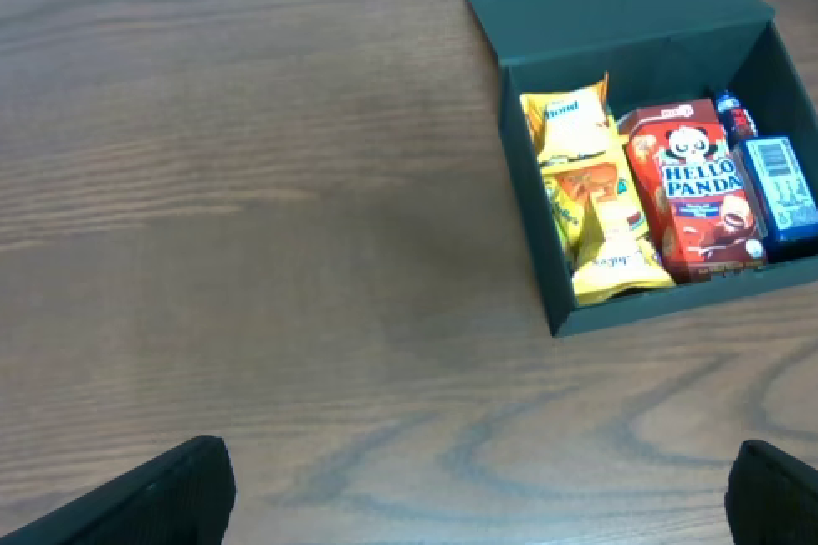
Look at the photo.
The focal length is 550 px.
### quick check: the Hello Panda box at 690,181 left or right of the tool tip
right

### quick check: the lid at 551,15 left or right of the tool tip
right

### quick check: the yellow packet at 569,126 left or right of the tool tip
right

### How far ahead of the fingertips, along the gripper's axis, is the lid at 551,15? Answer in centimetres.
38.3 centimetres

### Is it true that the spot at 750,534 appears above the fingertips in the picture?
no

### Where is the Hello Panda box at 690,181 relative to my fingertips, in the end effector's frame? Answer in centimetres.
14.8 centimetres to the right; 3.4 centimetres down; 29.5 centimetres forward

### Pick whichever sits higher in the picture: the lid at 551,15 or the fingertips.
the lid at 551,15

